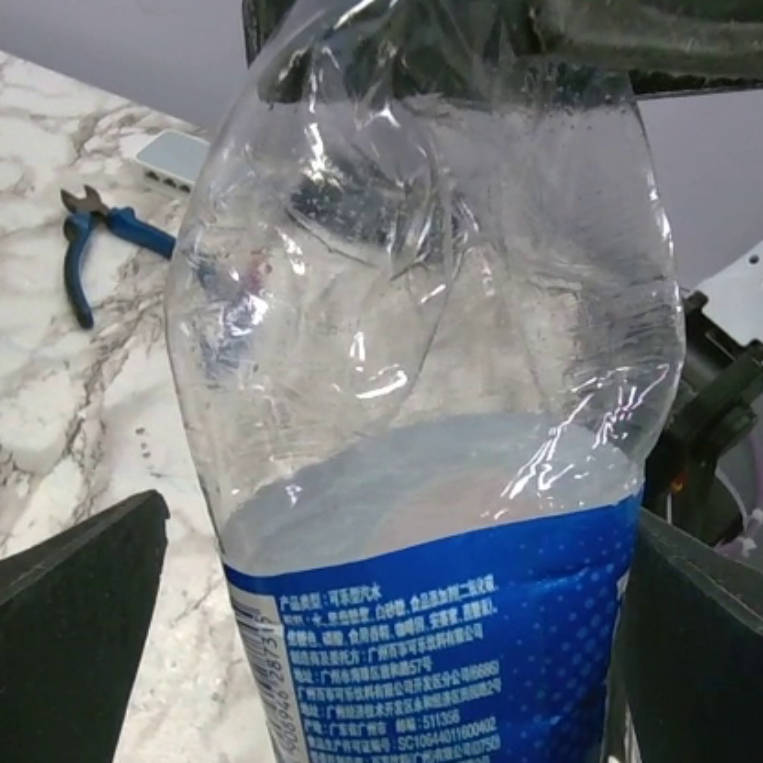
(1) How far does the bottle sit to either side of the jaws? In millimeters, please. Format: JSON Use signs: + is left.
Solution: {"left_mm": -8}
